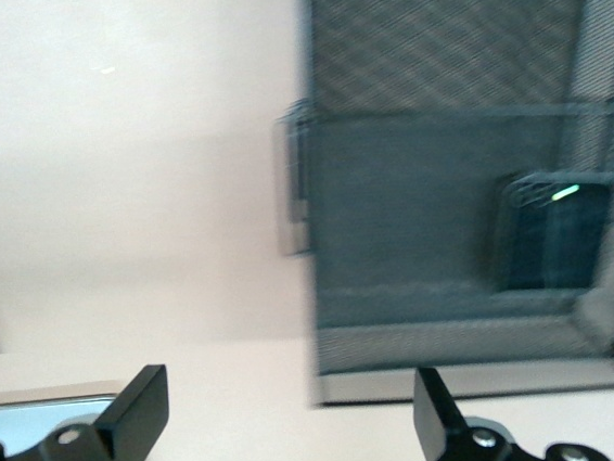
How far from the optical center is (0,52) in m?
0.35

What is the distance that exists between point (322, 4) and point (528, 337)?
32.4cm

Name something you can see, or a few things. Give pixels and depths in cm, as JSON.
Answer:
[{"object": "small black phone", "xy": [550, 234], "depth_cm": 26.6}, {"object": "basket", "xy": [450, 28], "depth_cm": 34.7}]

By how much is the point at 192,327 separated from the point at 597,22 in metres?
0.47

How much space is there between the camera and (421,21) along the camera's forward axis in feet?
1.13

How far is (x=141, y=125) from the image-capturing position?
1.223 ft

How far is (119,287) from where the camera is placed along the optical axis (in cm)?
42.8

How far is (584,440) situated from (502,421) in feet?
0.38

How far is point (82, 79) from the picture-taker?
1.179 feet

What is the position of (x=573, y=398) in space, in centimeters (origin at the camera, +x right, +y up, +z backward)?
(31.7, -20.1, -48.7)

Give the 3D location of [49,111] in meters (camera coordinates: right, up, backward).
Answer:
(-0.223, 0.104, -0.368)

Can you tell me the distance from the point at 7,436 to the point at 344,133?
50.0 cm

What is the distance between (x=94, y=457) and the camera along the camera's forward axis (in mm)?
101

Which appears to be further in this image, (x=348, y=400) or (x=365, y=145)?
(x=365, y=145)

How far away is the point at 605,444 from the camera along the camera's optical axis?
1.675ft

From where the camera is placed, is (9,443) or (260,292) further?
(9,443)

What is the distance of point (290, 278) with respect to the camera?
1.396ft

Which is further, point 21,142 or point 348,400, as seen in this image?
point 21,142
